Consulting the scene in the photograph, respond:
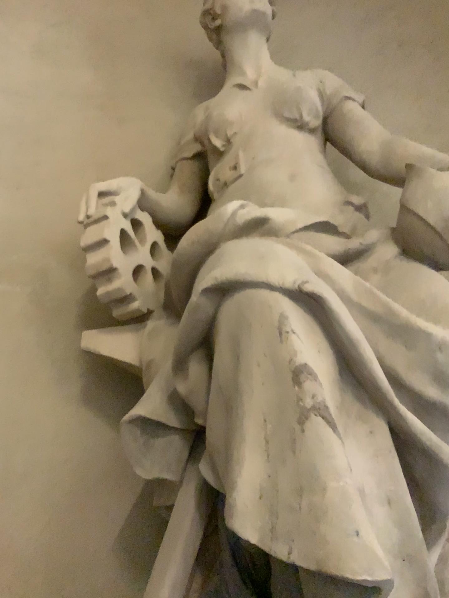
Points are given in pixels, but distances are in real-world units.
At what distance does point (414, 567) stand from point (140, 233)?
145cm

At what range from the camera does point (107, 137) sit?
2.69m

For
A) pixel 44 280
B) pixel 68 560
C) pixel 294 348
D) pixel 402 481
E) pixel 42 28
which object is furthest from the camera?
pixel 42 28

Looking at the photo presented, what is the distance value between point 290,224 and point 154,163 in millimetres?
1428

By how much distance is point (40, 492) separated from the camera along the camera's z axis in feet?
6.50

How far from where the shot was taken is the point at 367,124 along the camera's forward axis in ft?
7.32

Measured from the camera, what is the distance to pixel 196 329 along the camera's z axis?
53.4 inches

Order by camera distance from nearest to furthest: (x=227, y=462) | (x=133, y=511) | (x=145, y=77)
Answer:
(x=227, y=462), (x=133, y=511), (x=145, y=77)

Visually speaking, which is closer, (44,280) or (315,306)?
(315,306)

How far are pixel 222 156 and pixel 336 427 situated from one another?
4.98ft

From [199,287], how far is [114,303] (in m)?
0.59

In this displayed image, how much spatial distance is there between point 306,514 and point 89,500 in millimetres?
1419

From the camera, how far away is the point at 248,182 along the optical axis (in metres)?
2.08

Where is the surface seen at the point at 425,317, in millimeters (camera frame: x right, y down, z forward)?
(553, 56, 1393)

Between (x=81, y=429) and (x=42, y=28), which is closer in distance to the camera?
(x=81, y=429)

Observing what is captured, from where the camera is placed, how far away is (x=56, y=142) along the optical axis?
2518mm

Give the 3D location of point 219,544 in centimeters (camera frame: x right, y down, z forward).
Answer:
(-2, 79, 162)

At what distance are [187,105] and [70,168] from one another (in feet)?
2.83

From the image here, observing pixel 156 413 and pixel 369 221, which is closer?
pixel 156 413

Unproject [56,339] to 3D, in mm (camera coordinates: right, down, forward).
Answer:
(-745, 182, 2219)

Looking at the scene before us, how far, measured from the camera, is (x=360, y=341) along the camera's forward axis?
3.79 ft

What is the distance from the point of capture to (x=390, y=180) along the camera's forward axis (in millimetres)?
2018

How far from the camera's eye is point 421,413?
136 cm
